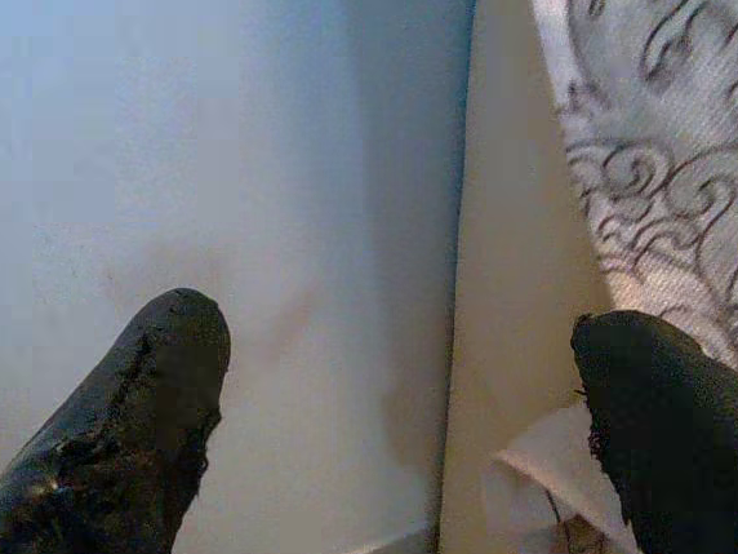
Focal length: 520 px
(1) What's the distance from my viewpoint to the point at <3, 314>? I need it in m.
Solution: It's about 0.29 m away.
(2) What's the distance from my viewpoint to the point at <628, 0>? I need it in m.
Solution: It's about 0.14 m away.
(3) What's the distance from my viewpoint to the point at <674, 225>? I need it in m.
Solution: It's about 0.15 m away.
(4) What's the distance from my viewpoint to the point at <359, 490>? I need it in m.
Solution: It's about 0.56 m away.
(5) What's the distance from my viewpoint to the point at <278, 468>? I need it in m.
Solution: It's about 0.48 m away.
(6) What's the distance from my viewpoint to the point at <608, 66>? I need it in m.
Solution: It's about 0.15 m away.
